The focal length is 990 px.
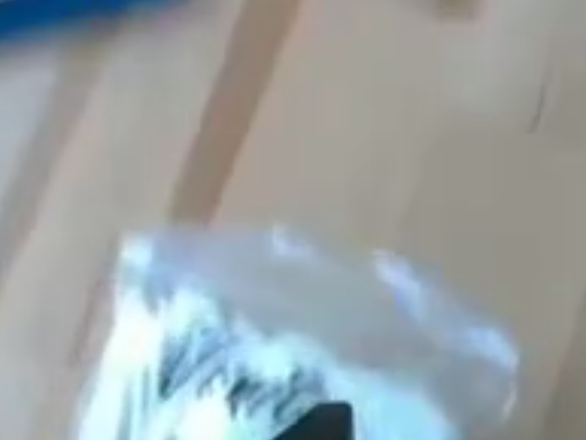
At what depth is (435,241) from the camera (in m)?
0.227

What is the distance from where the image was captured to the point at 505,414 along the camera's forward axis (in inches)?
8.24

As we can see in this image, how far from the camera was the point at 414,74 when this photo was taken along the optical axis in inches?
9.52

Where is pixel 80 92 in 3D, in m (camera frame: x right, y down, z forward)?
(-0.053, -0.032, 0.262)

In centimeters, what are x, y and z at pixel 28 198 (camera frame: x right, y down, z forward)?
(-6.5, -0.5, 25.5)

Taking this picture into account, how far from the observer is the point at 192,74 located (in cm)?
25.6

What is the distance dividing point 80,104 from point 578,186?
4.99 inches

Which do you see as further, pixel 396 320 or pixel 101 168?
pixel 101 168

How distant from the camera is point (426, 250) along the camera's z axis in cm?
22.6

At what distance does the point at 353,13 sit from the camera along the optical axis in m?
0.251

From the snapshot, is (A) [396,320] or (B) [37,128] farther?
(B) [37,128]

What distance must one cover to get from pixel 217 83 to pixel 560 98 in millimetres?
85

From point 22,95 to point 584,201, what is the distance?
0.477ft

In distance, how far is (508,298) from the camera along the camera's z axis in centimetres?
21.8

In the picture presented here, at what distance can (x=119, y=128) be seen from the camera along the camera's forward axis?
256 mm

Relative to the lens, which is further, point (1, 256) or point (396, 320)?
point (1, 256)

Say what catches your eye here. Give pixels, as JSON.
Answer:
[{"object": "clear-wrapped packet", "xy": [220, 396]}]
